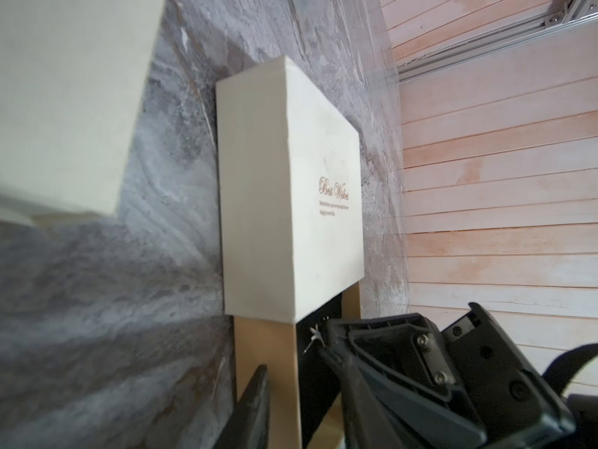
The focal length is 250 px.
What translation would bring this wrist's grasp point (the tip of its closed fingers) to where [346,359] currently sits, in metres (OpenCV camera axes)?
(0.019, 0.005, 0.019)

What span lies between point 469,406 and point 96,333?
5.75 inches

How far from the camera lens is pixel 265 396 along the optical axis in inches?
3.26

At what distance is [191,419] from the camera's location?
90 mm

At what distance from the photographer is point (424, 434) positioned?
0.105 m

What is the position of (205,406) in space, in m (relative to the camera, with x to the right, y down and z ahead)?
(-0.036, 0.065, 0.096)

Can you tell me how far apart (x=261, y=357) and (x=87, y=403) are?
5.2 centimetres

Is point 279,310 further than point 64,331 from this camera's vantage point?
Yes

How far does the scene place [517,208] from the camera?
0.617 metres

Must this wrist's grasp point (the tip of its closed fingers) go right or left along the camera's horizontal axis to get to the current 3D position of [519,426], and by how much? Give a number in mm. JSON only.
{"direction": "right", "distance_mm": 89}

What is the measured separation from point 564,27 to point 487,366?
2.752ft

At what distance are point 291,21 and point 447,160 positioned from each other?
26.34 inches

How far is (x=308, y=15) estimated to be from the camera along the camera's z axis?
198mm

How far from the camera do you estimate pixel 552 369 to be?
0.128 meters

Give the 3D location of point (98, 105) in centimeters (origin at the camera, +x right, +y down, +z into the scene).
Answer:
(-3.3, -1.8, 4.2)

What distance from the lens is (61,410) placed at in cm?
6.1

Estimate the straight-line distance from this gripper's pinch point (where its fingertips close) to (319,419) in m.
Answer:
0.049

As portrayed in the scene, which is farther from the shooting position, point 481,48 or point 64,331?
point 481,48

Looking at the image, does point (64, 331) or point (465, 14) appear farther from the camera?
point (465, 14)

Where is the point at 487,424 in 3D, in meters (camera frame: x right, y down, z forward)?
(0.084, 0.084, 0.108)

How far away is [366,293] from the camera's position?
0.294 metres

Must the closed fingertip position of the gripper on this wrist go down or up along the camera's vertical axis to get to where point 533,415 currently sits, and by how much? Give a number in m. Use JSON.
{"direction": "down", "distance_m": 0.021}

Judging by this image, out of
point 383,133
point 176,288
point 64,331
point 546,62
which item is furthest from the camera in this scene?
point 546,62

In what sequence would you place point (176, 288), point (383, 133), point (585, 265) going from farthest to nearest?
point (585, 265), point (383, 133), point (176, 288)

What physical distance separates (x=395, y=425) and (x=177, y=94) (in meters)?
0.156

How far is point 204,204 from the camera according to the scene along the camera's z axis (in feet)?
0.333

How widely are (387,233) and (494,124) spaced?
0.486 metres
